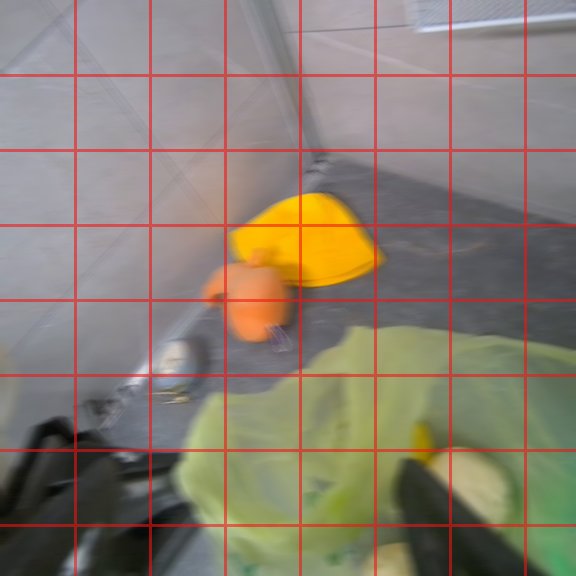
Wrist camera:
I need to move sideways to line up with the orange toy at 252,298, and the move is 2.2 centimetres left.
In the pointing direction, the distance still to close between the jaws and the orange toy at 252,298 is 36.6 centimetres.
